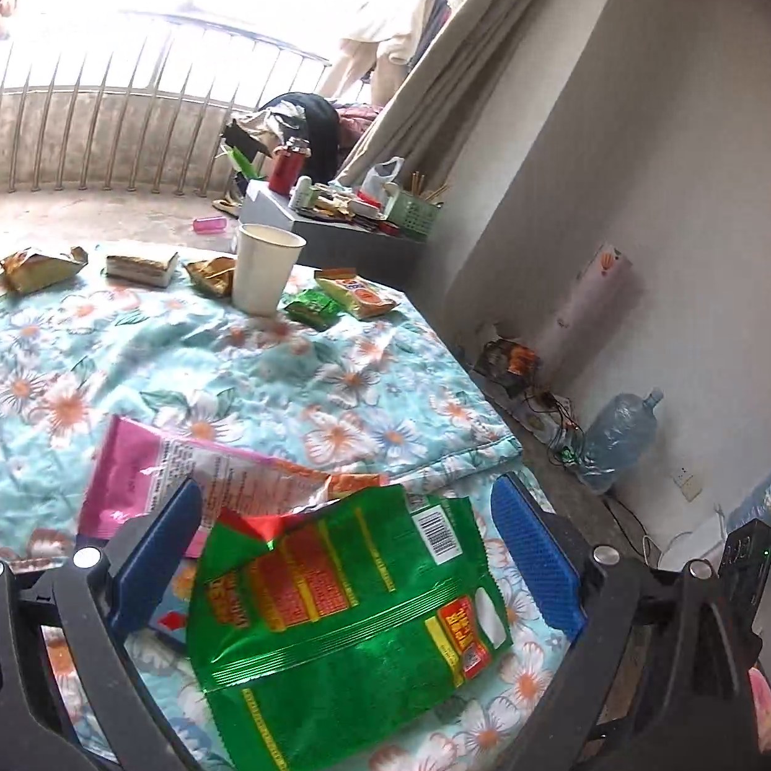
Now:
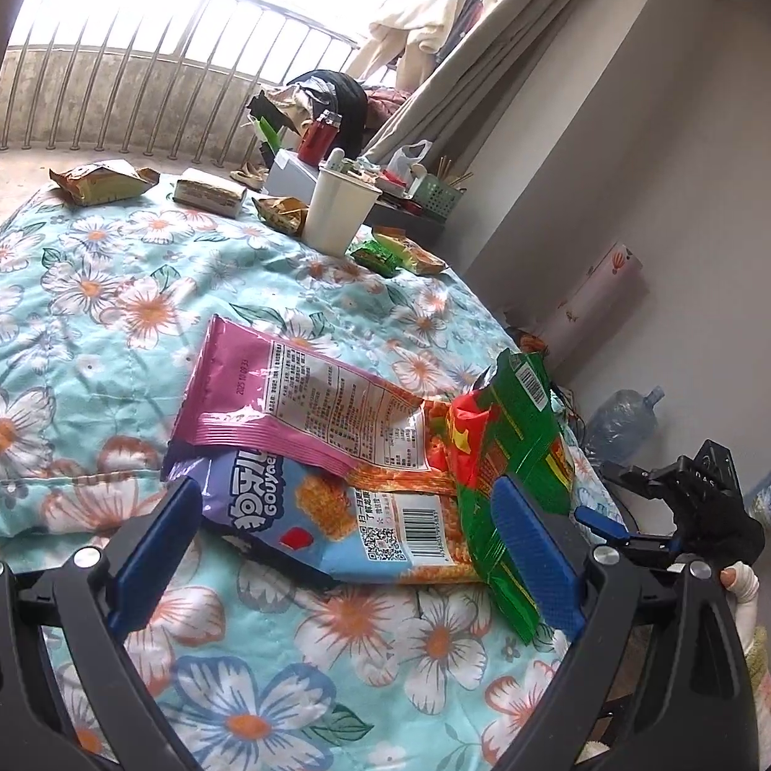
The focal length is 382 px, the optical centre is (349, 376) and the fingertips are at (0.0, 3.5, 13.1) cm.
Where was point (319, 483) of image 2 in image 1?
[197, 572]
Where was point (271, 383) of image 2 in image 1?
[156, 483]
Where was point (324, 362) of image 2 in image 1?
[212, 453]
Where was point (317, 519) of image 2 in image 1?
[193, 604]
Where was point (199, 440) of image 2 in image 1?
[99, 534]
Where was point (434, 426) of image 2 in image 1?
[336, 501]
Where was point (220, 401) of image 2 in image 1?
[115, 499]
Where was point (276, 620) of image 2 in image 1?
[162, 682]
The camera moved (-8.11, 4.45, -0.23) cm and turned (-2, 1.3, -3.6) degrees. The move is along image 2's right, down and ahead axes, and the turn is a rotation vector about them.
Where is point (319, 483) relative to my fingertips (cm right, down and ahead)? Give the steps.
Match in image 1: (197, 572)
Lens distortion: too large to triangulate
Estimated depth ~ 18.8 cm
Right of the camera ~ -1.5 cm
Down from the camera ~ 5.5 cm
From the fingertips = (right, down, depth) - fingertips = (-1.5, 5.5, 18.8) - (0.0, 3.5, 13.1) = (-1.5, 2.0, 5.7) cm
Between the fingers? no
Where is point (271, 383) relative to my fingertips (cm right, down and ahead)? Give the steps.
Match in image 1: (156, 483)
Lens distortion: too large to triangulate
Estimated depth ~ 20.1 cm
Right of the camera = (x - centre x) * depth / focal length = (271 - 349) * 20.1 / 382 = -4.1 cm
Down from the camera = (y - centre y) * depth / focal length = (383 - 376) * 20.1 / 382 = 0.4 cm
From the fingertips = (right, down, depth) - fingertips = (-4.1, 0.4, 20.1) - (0.0, 3.5, 13.1) = (-4.1, -3.1, 7.0) cm
Between the fingers? no
